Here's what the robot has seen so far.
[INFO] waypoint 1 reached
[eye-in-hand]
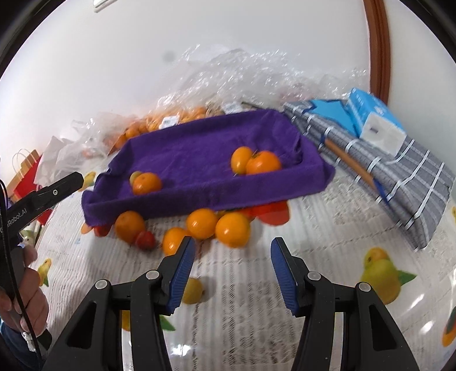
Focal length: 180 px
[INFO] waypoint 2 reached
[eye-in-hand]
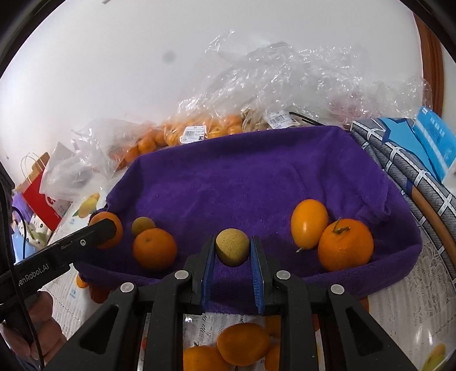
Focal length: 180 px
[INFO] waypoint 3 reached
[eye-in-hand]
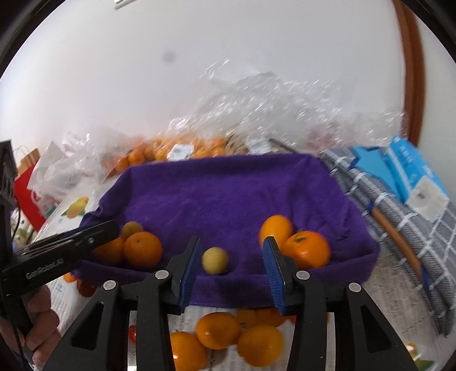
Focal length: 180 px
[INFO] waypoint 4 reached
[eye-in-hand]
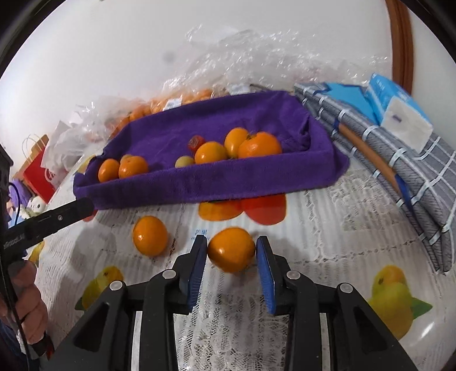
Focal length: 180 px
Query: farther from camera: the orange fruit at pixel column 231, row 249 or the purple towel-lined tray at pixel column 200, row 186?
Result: The purple towel-lined tray.
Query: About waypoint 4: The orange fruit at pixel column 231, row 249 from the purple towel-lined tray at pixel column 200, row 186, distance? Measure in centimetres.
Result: 7.4 centimeters.
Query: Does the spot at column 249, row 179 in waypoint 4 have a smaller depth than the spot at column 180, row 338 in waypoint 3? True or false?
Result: False.
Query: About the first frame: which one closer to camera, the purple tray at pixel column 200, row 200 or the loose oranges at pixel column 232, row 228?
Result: The loose oranges.
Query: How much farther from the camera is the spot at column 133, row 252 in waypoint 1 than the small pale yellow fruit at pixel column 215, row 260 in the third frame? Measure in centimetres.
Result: 3.5 centimeters.
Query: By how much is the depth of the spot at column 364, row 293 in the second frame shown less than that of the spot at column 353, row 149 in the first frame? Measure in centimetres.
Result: 10.7 centimeters.
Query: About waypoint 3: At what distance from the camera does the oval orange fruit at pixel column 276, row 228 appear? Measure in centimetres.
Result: 16.2 centimeters.
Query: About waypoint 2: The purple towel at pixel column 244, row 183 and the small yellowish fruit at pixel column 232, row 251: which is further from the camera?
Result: The purple towel.
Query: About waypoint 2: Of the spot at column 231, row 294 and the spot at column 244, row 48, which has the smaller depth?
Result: The spot at column 231, row 294.
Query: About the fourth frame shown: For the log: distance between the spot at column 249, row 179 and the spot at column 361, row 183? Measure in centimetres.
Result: 12.2 centimeters.
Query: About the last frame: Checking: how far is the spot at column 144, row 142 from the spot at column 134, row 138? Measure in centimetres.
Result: 3.6 centimeters.
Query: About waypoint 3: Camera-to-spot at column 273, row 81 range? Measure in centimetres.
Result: 35.0 centimeters.
